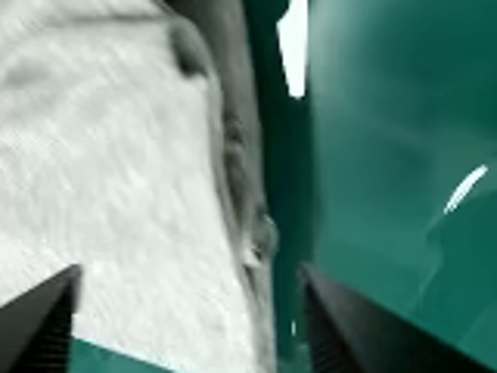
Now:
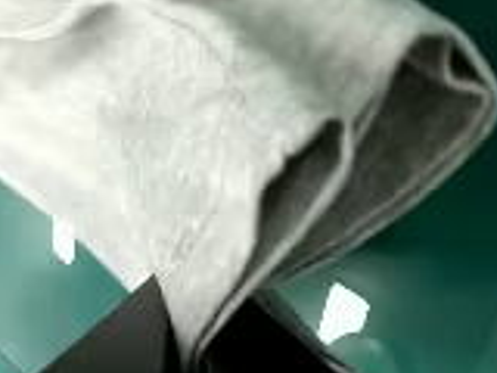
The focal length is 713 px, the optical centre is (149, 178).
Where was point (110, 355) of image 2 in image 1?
on the gripper
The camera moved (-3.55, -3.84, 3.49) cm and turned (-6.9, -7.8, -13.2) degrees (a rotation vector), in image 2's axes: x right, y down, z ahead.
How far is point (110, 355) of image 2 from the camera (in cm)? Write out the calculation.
Match in image 1: it moves with the camera, so can't triangulate
Estimated depth: about 11.8 cm
